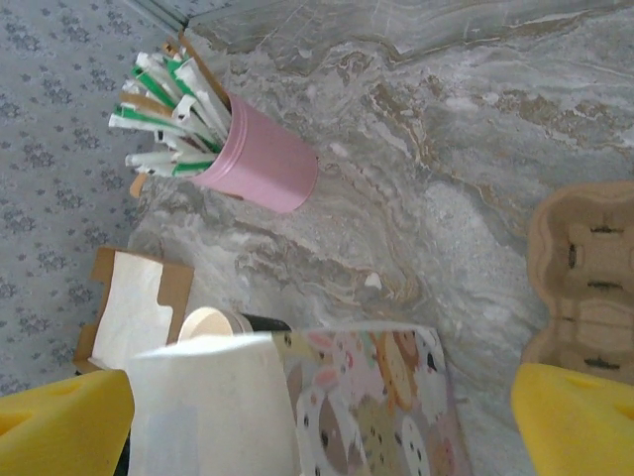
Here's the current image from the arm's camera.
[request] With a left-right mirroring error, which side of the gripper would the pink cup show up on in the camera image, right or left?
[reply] Right.
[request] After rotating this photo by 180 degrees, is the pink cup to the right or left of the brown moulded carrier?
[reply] Right.
